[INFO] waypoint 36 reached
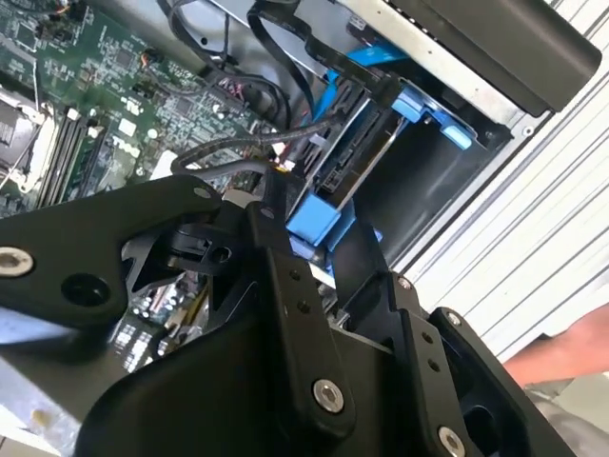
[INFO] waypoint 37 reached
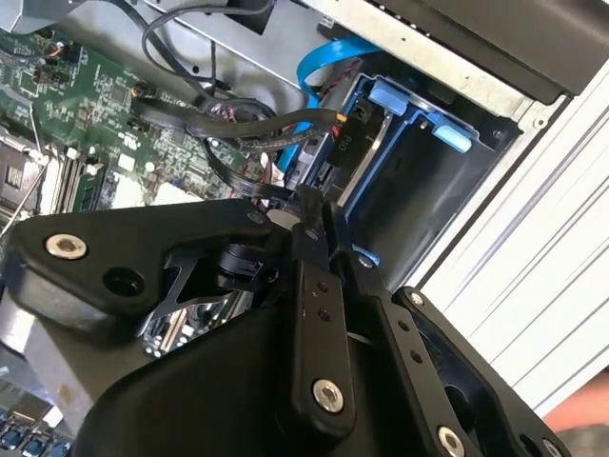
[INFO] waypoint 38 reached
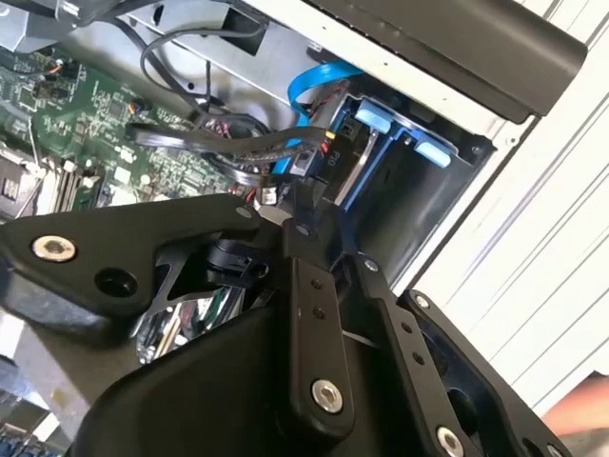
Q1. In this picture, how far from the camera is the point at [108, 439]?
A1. About 2.0 inches

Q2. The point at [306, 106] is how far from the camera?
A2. About 8.2 inches

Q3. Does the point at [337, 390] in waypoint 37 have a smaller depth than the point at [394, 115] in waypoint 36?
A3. Yes

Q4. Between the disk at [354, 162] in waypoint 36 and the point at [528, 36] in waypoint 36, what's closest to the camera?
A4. The point at [528, 36] in waypoint 36

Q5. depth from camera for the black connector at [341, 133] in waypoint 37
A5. About 6.6 inches

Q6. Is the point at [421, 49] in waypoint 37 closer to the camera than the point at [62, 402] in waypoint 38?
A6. No

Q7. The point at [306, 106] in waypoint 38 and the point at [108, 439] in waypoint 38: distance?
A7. About 7.3 inches

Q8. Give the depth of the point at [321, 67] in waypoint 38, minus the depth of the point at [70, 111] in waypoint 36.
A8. -6.3 inches

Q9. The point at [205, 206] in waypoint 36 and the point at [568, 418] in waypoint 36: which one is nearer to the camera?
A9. The point at [205, 206] in waypoint 36

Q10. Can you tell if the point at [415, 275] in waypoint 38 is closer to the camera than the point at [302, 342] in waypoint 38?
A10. No

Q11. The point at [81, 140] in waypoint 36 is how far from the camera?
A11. About 12.9 inches

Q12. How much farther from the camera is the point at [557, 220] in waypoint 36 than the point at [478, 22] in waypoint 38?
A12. 9.0 inches

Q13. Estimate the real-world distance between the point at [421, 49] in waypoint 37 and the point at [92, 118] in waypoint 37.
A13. About 11.6 inches

